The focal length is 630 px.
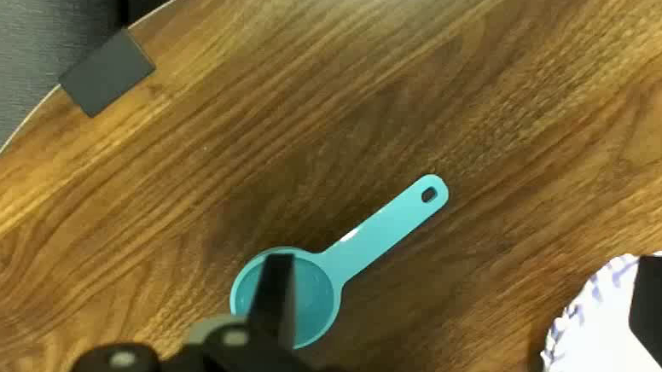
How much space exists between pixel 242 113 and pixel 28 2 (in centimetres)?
76.1

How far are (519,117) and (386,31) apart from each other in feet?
0.297

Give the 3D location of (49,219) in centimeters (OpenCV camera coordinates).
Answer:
(-17.1, 2.1, 38.4)

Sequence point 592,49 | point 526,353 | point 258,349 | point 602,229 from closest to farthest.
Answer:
point 258,349 < point 592,49 < point 602,229 < point 526,353

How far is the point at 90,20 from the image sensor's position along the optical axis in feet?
3.195

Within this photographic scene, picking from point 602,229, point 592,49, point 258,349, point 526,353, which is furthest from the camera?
point 526,353

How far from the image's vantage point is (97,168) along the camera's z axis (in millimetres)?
373

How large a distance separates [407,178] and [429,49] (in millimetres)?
75

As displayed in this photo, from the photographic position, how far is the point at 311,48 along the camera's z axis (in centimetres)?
34.9

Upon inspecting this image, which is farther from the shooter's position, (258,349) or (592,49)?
(592,49)

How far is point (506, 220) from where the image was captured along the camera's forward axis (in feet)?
1.236

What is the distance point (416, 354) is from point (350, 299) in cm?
6.0

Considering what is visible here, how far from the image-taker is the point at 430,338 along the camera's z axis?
40.4cm

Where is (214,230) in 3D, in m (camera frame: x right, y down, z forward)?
(-0.071, 0.028, 0.384)

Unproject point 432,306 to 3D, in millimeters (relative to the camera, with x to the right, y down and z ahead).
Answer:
(65, 77, 397)

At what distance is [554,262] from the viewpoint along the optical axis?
38.4cm

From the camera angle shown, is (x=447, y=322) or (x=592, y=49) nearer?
(x=592, y=49)

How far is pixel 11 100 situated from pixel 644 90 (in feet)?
3.127

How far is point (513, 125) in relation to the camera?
35.8 cm

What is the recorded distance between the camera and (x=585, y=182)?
0.368 metres

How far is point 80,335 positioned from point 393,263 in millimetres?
210

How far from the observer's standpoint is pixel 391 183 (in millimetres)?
371

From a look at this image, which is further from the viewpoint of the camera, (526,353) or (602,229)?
(526,353)
